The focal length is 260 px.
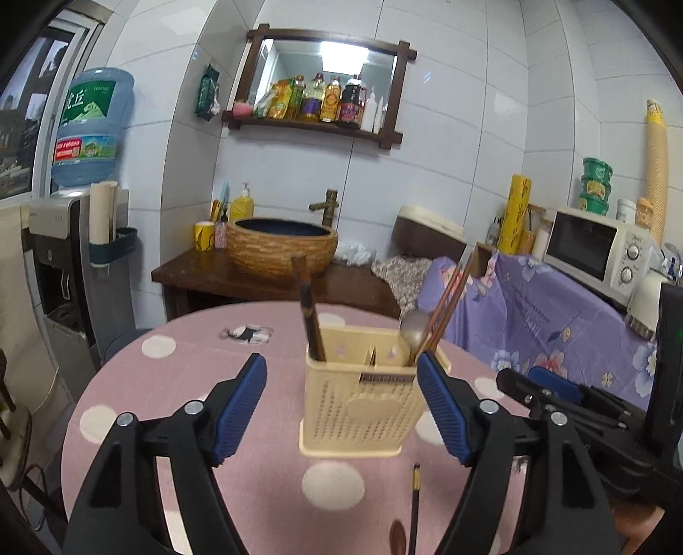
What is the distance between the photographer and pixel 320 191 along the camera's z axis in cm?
105.8

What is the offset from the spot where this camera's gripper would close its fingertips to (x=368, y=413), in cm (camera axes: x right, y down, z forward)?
(2.7, 9.4, 11.2)

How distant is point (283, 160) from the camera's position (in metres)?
0.997

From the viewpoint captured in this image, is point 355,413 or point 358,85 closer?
point 355,413

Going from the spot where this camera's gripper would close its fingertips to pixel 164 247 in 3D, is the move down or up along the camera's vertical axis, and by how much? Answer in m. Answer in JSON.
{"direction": "up", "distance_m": 0.168}

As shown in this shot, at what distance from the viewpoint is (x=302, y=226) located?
1.004m

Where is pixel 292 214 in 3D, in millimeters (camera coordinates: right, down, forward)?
(-213, -314, 1085)

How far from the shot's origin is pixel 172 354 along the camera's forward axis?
377 millimetres

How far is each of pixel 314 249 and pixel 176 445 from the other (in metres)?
0.717

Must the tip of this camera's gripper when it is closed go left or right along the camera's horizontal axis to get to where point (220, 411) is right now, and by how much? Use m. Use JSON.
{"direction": "left", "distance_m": 0.041}

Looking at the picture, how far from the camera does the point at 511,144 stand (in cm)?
98.5

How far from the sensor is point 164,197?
2.186ft

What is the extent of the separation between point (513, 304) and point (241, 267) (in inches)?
38.16

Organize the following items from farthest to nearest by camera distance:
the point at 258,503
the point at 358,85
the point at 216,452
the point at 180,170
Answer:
the point at 358,85 → the point at 180,170 → the point at 258,503 → the point at 216,452

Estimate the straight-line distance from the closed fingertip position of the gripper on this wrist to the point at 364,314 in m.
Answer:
0.544

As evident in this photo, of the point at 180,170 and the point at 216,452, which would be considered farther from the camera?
the point at 180,170

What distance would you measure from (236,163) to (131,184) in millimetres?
484

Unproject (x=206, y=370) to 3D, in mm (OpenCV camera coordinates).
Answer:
(-220, 135, 368)

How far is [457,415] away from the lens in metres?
0.076

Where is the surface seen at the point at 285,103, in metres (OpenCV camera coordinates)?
(-0.222, -0.725, 0.830)

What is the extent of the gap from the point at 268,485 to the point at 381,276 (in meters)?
0.838

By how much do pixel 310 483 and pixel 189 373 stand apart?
0.833ft

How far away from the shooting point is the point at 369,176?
104.6 cm

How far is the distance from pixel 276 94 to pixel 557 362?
1359mm

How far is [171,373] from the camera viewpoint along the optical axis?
1.104ft

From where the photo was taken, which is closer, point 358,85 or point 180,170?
point 180,170

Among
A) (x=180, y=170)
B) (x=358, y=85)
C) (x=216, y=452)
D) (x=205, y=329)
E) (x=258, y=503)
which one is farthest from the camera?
(x=358, y=85)
